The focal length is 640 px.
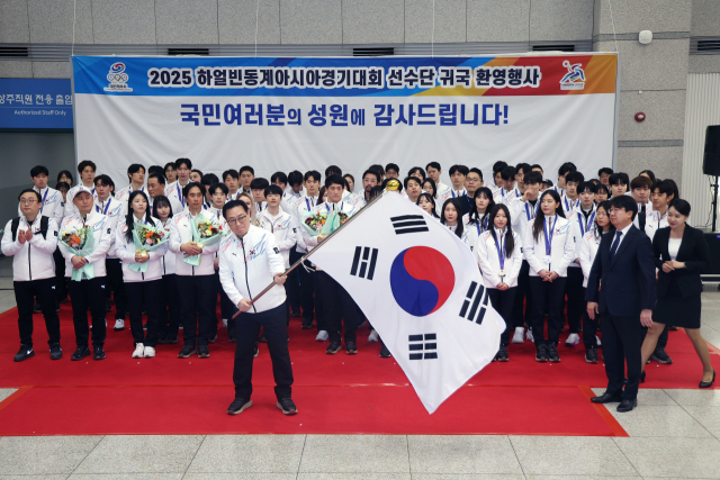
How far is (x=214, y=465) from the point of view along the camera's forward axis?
389 centimetres

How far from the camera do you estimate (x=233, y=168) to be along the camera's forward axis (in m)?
8.80

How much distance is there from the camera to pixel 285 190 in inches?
304

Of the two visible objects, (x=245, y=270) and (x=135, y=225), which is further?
(x=135, y=225)

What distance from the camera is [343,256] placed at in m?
4.04

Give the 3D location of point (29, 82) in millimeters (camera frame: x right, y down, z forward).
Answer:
(-5467, -2608, 10578)

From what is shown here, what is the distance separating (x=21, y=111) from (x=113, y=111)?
10.3 ft

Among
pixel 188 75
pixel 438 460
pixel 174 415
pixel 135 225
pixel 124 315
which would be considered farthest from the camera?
pixel 188 75

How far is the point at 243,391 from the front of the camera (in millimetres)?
4715

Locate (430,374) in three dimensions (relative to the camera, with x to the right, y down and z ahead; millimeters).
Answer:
(445, 855, 4047)

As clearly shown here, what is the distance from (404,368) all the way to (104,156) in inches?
246

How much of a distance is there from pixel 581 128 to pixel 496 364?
425cm

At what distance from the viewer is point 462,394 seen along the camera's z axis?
5.04 m

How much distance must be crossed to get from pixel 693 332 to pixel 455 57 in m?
4.86

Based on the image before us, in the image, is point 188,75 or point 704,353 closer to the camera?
point 704,353

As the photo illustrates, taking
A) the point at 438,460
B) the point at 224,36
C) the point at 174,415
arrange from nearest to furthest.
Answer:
the point at 438,460 < the point at 174,415 < the point at 224,36

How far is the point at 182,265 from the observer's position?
5.95 metres

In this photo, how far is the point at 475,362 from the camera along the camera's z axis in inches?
158

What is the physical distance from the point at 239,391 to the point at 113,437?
899mm

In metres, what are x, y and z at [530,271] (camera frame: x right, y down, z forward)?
(1.59, 0.29, 5.96)

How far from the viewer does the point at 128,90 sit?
8578mm

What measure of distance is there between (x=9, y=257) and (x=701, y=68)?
39.9ft
